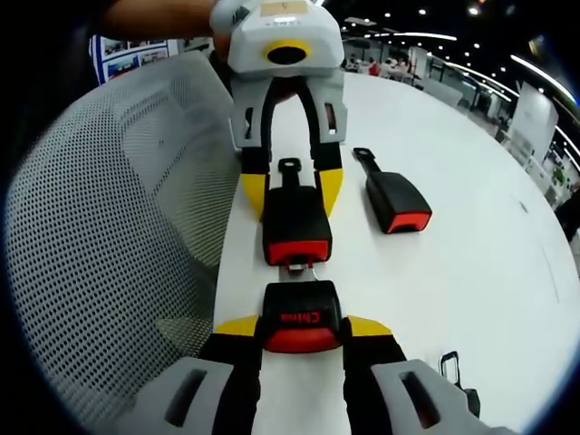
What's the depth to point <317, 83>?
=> Approximately 121 mm
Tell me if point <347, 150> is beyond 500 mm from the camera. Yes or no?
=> No
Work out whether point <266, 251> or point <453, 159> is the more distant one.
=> Point <453, 159>
